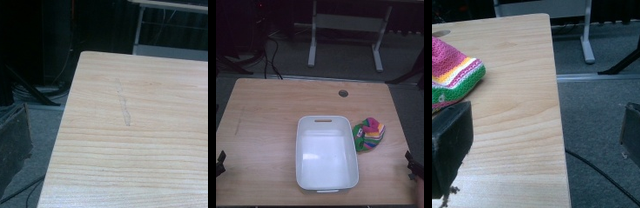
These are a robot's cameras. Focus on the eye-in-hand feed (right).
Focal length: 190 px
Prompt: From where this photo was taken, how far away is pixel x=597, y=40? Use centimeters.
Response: It's roughly 167.5 centimeters from the lens.

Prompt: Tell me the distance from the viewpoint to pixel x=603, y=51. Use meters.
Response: Pixel x=603, y=51 sits about 1.503 meters away.

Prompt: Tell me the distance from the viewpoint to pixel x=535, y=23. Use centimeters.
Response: Around 41.2 centimeters.

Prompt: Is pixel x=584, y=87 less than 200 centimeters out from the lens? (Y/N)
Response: Y

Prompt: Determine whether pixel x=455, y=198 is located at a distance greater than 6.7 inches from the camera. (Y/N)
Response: N

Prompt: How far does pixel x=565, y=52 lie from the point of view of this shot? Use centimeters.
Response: 154.2 centimeters or so.

